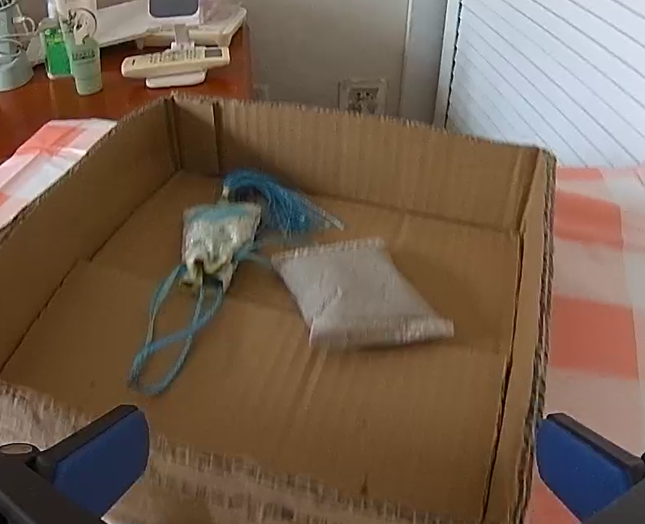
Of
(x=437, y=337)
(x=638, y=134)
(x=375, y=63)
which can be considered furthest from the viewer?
(x=375, y=63)

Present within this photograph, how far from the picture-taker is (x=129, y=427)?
0.119 meters

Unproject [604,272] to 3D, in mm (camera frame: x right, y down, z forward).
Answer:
(176, 6, 349)

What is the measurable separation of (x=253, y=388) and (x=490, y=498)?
0.380 feet

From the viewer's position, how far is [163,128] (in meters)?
0.390

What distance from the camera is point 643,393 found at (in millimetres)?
278

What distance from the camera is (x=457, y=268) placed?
1.122 feet

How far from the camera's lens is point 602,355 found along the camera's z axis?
0.299m

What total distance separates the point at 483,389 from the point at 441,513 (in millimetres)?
66

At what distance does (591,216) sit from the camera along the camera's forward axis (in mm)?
393

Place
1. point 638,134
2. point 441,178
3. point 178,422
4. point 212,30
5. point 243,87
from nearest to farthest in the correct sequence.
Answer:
point 178,422 → point 441,178 → point 638,134 → point 243,87 → point 212,30

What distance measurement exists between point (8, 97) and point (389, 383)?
26.98 inches

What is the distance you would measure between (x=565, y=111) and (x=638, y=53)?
15.2cm

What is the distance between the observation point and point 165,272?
33.2 cm

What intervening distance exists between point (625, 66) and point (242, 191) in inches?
14.61

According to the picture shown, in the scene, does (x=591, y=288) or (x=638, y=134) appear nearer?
(x=591, y=288)

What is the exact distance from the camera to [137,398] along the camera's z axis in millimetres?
264

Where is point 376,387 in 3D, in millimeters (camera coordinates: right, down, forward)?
(24, 57, 269)

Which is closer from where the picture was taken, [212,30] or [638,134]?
[638,134]

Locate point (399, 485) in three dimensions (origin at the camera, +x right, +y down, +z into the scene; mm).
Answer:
(31, 91, 234)

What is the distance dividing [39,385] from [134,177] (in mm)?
154

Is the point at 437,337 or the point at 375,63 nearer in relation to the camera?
the point at 437,337

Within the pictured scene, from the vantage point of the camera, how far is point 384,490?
0.763ft
